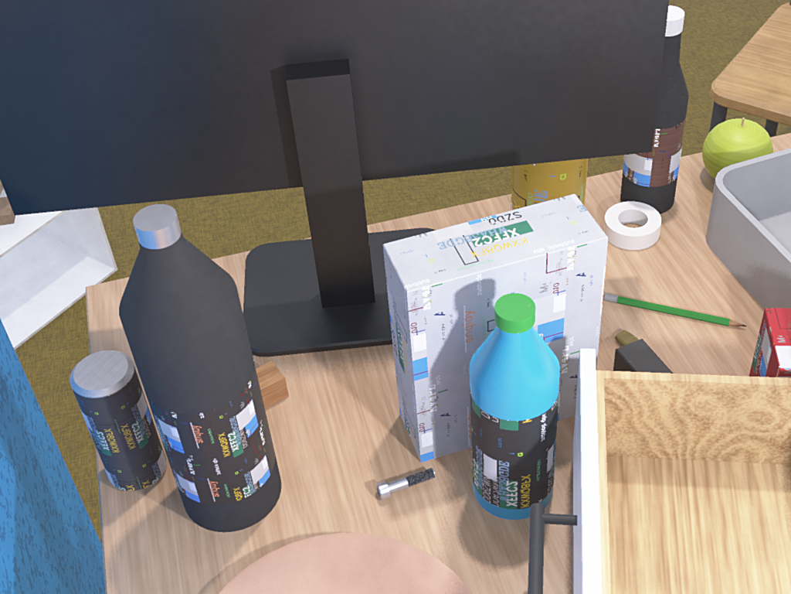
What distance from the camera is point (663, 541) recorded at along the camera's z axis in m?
0.859

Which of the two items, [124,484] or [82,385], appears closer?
[82,385]

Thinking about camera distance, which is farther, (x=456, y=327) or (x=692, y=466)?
(x=692, y=466)

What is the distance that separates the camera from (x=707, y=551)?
85.0 centimetres

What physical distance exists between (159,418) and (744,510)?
479 millimetres

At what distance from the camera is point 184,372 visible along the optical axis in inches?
30.66

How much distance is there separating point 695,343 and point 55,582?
719 mm

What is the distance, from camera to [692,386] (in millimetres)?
853

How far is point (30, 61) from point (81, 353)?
147.4 cm

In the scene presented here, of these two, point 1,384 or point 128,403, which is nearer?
point 128,403

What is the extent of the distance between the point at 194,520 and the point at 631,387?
0.389m

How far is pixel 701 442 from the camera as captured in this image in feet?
2.946

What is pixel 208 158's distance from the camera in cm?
99.5

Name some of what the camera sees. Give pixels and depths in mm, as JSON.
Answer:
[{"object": "bolt", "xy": [403, 483], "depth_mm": 926}, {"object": "bottle", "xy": [514, 413], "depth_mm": 811}]

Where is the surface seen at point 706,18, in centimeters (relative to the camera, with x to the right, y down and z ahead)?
(92.0, -82.2, 315.5)

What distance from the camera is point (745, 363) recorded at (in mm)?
1016

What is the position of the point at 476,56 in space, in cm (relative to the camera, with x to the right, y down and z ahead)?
(7.2, -21.2, 94.2)

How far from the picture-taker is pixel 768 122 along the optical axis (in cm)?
246.8
